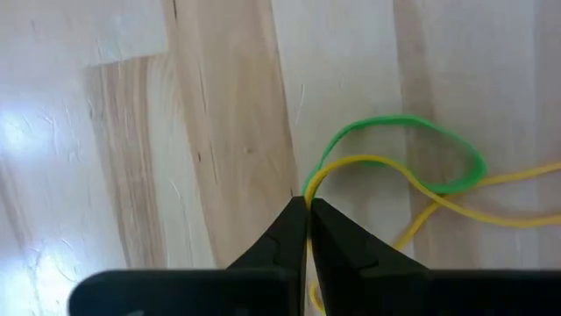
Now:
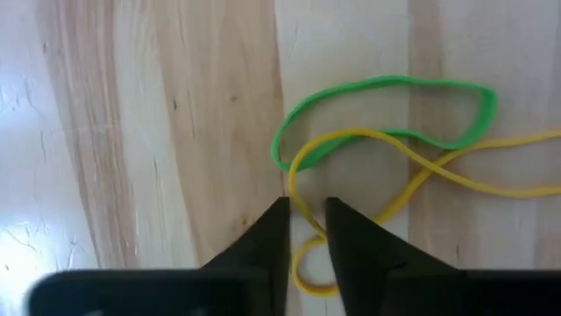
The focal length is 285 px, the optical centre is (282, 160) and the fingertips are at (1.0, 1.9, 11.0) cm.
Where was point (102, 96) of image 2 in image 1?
[137, 152]
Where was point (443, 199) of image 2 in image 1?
[446, 231]
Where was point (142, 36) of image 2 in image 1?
[170, 99]
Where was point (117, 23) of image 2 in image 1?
[150, 90]
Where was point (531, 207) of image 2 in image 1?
[531, 235]
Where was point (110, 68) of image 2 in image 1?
[144, 128]
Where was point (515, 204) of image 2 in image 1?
[515, 233]
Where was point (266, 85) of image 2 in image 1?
[278, 138]
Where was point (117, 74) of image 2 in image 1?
[149, 132]
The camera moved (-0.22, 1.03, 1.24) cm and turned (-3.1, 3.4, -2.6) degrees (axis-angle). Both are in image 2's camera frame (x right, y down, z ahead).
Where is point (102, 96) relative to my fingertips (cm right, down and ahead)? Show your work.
Same point in image 1: (137, 152)
Lens distortion: small
With the camera's turn undone = (137, 152) rotated by (3.1, -3.4, 2.6) degrees = (115, 129)
Shift in y = 129 - 96 = 33 px
Pixels from centre = 129 - 160 = -31 px
Depth = (focal length · move down - pixels from centre · move ahead) / shift = (285 · 1.03 - (-31) · 1.24) / 33 = (293.55 - (-38.44)) / 33 = 331.99 / 33 = 10.1 cm
Right of the camera = (x - centre x) · depth / focal length = (102 - 282) · 10.1 / 285 = -6.4 cm
Down from the camera = (y - centre y) · depth / focal length = (96 - 160) · 10.1 / 285 = -2.3 cm
From the fingertips = (right, down, depth) - fingertips = (-6.4, -2.3, 10.1) - (1.0, 1.9, 11.0) = (-7.4, -4.2, -0.9) cm
Between the fingers? no
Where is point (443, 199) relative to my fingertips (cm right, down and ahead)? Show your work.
Same point in image 1: (446, 231)
Lens distortion: small
With the camera's turn undone = (446, 231) rotated by (3.1, -3.4, 2.6) degrees = (420, 220)
Shift in x = 420 - 443 = -23 px
Pixels from centre = 420 - 282 = 138 px
Depth = (focal length · move right - pixels from centre · move ahead) / shift = (285 · (-0.22) - 138 · 1.24) / (-23) = (-62.7 - 171.12) / (-23) = -233.82 / (-23) = 10.2 cm
Right of the camera = (x - centre x) · depth / focal length = (443 - 282) · 10.2 / 285 = 5.8 cm
Down from the camera = (y - centre y) · depth / focal length = (199 - 160) · 10.2 / 285 = 1.4 cm
From the fingertips = (right, down, depth) - fingertips = (5.8, 1.4, 10.2) - (1.0, 1.9, 11.0) = (4.8, -0.5, -0.8) cm
Between the fingers? maybe
